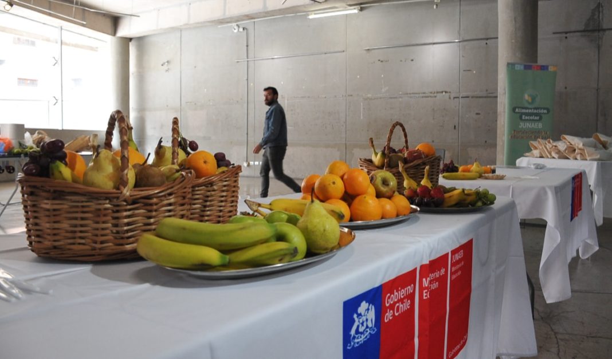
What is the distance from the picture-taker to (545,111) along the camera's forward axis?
6098mm

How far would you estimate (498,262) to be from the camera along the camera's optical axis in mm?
1728

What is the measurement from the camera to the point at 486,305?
1642mm

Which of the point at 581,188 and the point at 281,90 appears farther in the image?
the point at 281,90

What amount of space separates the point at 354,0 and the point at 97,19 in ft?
21.1

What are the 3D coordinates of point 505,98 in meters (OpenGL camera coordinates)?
(2.74, 1.11, -6.61)

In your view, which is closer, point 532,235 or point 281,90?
point 532,235

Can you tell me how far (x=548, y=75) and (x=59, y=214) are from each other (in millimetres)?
6384

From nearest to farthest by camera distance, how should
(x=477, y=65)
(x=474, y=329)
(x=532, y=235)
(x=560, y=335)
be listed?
(x=474, y=329), (x=560, y=335), (x=532, y=235), (x=477, y=65)

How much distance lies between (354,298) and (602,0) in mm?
8358

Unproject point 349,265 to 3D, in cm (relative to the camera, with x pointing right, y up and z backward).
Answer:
(9, -17, -95)

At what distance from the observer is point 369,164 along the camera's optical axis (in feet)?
7.04

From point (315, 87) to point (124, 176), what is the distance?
9.14 metres

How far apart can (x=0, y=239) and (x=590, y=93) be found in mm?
8319

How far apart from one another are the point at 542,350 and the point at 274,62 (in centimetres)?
881

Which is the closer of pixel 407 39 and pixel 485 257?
pixel 485 257

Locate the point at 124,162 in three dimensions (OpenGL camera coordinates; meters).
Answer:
(-0.35, 0.03, -0.93)

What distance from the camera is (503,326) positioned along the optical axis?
1870 mm

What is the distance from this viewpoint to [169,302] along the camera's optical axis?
746mm

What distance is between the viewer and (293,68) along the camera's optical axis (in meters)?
10.0

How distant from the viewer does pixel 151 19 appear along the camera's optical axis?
11.4 m

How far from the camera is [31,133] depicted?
33.8ft

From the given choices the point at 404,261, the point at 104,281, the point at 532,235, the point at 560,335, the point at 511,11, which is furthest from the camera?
the point at 511,11
